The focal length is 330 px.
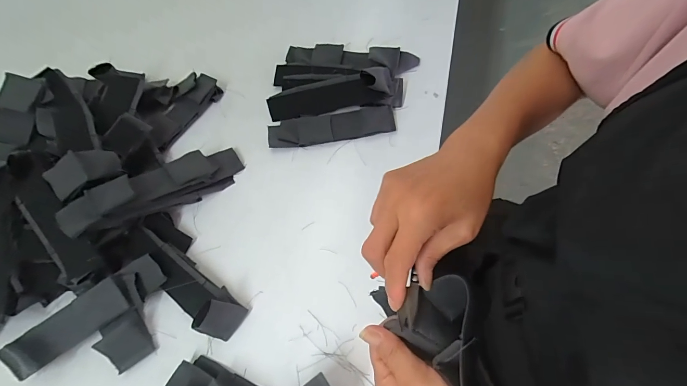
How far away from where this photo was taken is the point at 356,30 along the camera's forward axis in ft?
4.376

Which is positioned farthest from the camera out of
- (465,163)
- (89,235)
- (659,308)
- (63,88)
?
(63,88)

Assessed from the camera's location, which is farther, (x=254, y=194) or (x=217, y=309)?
(x=254, y=194)

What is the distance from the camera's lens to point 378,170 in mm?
486

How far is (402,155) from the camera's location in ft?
1.623

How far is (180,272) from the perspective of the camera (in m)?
0.420

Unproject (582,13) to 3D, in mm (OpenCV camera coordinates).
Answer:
(208, -156, 285)

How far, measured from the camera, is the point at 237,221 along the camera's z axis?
18.86 inches

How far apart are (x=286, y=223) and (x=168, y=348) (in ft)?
0.700

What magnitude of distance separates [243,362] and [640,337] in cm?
37.9

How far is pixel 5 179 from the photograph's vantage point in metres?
0.417

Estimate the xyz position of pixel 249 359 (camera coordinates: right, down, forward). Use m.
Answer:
(-0.114, 0.202, 0.398)

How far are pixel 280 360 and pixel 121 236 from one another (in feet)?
0.909

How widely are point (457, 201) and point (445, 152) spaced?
5.3 centimetres

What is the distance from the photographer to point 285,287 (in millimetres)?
429

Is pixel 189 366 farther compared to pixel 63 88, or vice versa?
pixel 63 88

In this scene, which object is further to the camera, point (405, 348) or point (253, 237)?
point (253, 237)

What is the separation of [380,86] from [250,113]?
226 millimetres

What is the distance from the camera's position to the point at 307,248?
448 mm

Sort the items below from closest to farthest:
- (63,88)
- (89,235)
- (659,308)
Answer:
1. (659,308)
2. (89,235)
3. (63,88)

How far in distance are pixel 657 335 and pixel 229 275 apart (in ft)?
1.368

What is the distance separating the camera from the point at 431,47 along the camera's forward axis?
4.460ft

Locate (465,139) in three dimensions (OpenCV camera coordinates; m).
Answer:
(0.095, -0.042, 0.255)
